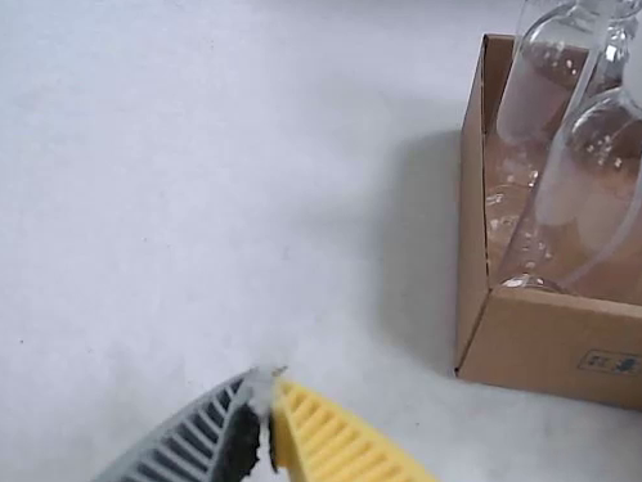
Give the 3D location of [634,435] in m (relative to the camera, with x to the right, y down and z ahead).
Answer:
(0.131, 0.081, 0.244)

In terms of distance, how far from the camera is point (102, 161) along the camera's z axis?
346 mm

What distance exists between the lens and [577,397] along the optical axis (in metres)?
0.255

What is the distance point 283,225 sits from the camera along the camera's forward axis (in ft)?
1.030

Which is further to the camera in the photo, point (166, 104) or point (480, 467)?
point (166, 104)

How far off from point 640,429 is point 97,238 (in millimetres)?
273

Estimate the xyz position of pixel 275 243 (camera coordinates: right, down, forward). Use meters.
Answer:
(-0.024, 0.001, 0.306)

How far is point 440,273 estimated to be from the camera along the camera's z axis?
30.1cm

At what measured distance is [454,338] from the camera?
0.901ft

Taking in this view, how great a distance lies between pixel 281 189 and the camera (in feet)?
1.089

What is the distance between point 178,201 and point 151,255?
39 millimetres

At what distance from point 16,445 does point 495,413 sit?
203mm

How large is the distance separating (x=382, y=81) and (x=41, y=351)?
0.887 feet

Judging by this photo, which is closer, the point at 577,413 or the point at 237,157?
the point at 577,413

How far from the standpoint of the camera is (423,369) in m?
0.263

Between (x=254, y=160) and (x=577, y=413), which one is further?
(x=254, y=160)

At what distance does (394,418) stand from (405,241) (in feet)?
0.330

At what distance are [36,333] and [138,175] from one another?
11.0 centimetres

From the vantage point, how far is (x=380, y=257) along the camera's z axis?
0.303 m

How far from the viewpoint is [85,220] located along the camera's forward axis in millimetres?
314

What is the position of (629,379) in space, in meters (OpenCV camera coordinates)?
(0.124, 0.056, 0.237)
